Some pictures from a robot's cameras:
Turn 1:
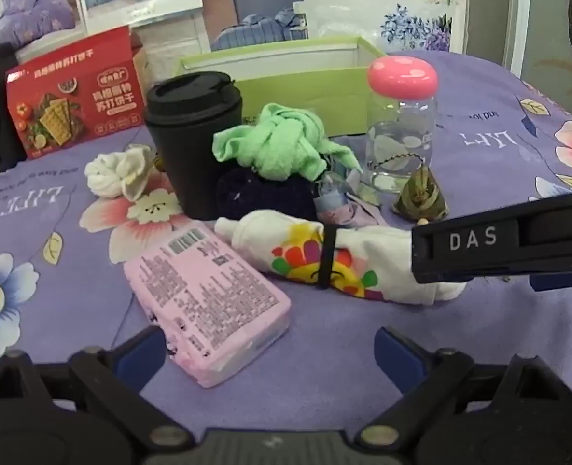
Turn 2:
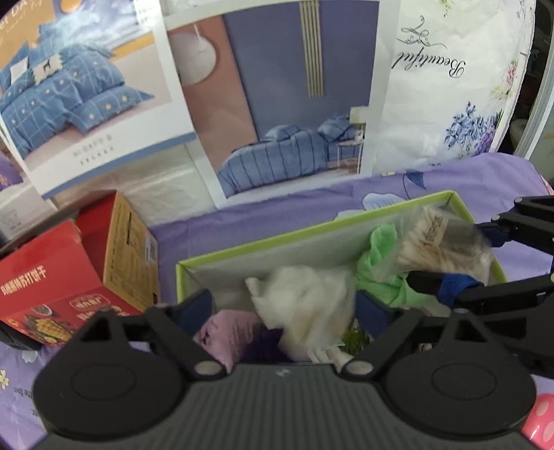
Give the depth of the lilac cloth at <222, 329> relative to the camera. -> about 18.9 cm
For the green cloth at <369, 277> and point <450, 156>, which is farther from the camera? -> point <450, 156>
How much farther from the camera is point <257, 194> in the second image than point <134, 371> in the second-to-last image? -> 21.3 cm
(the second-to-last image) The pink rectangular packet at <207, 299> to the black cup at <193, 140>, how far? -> about 12.9 cm
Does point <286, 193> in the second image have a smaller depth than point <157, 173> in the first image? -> yes
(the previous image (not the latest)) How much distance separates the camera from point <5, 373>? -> about 6.8 cm
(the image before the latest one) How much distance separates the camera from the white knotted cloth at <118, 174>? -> about 35.3 cm
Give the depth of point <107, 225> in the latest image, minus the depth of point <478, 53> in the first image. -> -42.3 cm
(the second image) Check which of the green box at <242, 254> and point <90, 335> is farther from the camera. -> the green box at <242, 254>
